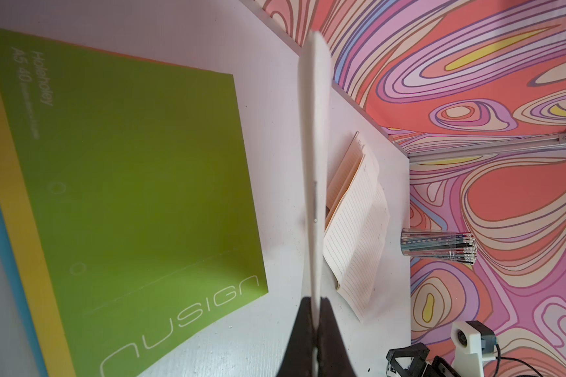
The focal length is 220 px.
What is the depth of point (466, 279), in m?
0.718
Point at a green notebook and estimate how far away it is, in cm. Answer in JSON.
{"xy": [133, 197], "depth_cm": 15.3}
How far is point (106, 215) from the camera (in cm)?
14.2
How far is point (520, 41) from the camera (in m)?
0.356
